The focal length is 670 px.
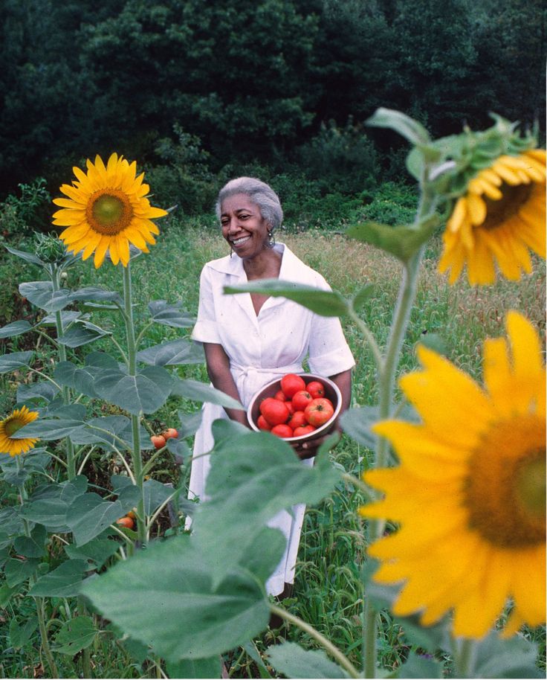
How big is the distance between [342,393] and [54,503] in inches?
36.4

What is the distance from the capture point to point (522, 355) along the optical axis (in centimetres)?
35

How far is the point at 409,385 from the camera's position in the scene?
338 mm

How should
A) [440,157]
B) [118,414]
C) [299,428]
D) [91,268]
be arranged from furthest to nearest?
[91,268], [118,414], [299,428], [440,157]

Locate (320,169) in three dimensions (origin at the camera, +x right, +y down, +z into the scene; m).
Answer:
(0.61, -2.22, 8.75)

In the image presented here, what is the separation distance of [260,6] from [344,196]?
2845 millimetres

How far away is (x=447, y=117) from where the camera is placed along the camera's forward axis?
6.32 m

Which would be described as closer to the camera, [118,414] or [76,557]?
[76,557]

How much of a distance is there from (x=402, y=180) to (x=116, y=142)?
3649mm

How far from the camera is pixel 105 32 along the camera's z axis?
8.85 m

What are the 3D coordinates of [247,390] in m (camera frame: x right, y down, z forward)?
(-0.08, 0.15, 2.00)

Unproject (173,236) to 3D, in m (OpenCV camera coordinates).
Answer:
(-0.90, -0.92, 6.03)

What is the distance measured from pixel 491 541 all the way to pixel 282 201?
753cm

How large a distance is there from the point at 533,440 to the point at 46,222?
636cm

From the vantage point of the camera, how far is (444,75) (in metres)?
6.08

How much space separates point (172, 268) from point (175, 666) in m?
4.04

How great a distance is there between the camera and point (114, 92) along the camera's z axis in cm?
878

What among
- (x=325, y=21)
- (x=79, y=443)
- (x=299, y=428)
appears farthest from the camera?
(x=325, y=21)

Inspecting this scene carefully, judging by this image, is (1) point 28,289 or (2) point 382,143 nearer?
(1) point 28,289

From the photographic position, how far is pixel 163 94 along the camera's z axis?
30.2 feet

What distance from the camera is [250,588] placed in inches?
19.1

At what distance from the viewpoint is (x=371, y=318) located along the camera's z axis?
3.35 m

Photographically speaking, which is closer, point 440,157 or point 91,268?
point 440,157
